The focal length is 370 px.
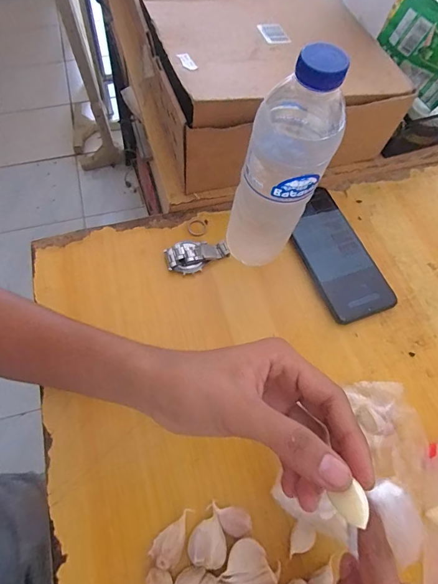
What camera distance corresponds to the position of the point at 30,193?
4.129 feet

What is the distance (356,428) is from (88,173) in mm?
1350

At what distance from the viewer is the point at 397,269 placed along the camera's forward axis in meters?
0.430

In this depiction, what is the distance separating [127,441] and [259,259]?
21.7 centimetres

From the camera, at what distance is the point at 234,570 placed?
294mm

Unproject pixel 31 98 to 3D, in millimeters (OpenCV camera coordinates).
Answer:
(-821, -849, 1501)

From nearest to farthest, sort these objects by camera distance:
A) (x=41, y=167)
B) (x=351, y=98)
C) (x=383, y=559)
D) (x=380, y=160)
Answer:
(x=383, y=559) < (x=351, y=98) < (x=380, y=160) < (x=41, y=167)

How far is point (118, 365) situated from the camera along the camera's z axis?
0.255 metres

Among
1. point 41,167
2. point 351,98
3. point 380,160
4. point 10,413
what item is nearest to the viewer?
point 351,98

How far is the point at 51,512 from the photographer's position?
30.6 centimetres

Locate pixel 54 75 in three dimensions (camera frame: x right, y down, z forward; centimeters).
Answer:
(-74.5, -98.1, 154.8)

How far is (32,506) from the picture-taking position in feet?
1.388

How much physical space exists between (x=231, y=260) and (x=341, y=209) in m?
0.154

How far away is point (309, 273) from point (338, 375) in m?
0.110

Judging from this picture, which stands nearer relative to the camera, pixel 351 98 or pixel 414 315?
pixel 351 98

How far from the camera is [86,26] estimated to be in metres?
1.100

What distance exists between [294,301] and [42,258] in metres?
0.273

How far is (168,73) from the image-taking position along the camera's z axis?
35.3cm

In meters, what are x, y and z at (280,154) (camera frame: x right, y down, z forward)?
(0.043, -0.098, 0.258)

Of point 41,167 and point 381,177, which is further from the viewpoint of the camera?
point 41,167

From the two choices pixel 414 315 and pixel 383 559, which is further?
pixel 414 315

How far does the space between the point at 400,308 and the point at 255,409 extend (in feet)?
0.876

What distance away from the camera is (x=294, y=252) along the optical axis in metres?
0.421
